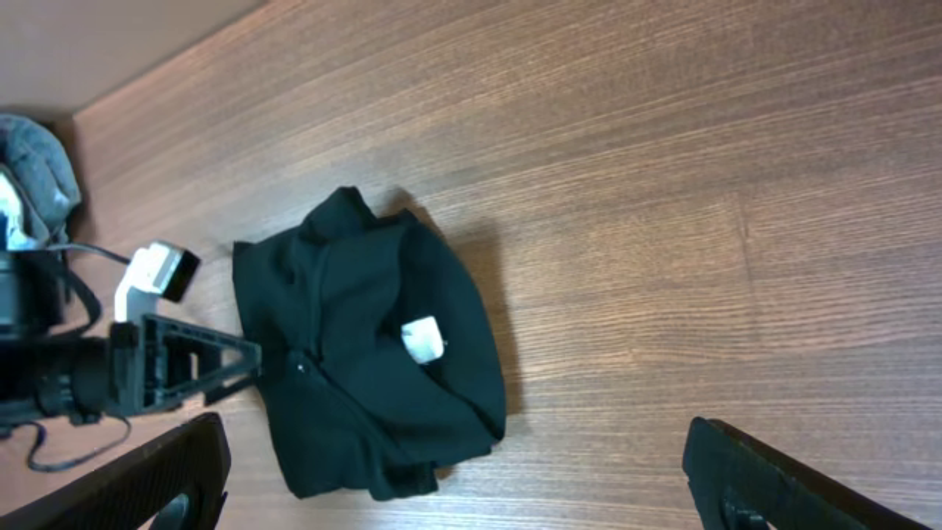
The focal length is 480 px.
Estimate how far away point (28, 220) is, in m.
0.531
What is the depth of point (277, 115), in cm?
44.7
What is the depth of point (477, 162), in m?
0.365
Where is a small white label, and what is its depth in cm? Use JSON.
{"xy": [423, 340], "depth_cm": 35.1}
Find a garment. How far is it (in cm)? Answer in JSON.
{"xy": [380, 417], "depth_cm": 34.3}
